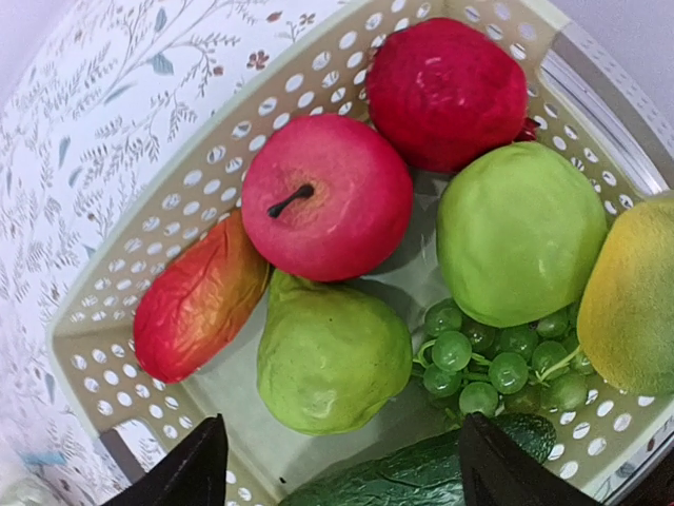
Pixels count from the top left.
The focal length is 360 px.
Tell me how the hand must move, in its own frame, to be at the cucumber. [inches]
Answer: Right: 1.3 inches / down: 2.1 inches / forward: 0.6 inches.
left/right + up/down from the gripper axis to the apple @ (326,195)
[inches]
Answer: Left: 0.2 inches / up: 1.9 inches.
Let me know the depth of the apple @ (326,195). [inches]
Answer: 5.2 inches.
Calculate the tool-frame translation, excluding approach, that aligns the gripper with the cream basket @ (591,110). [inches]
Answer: Right: 4.4 inches / up: 3.6 inches.
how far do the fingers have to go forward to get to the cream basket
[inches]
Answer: 3.0 inches.
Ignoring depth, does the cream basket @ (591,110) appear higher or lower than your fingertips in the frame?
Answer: Higher.
